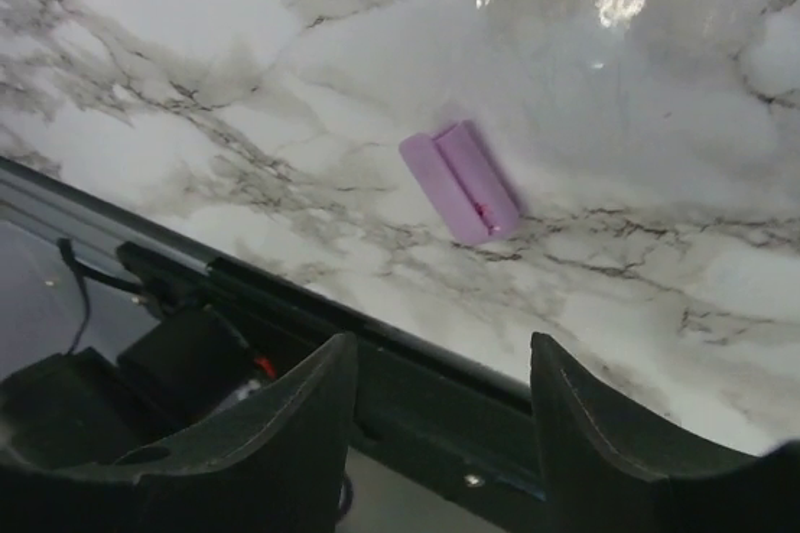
Work out how long the light purple pen cap located at (451, 166) is.
(1) 77 mm
(2) 158 mm
(3) 18 mm
(4) 37 mm
(4)
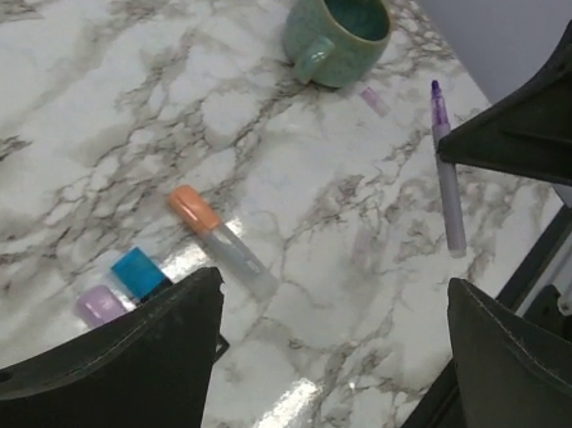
Work out how long the marker located at (228, 249) is.
(1) 55 mm
(2) 119 mm
(2)
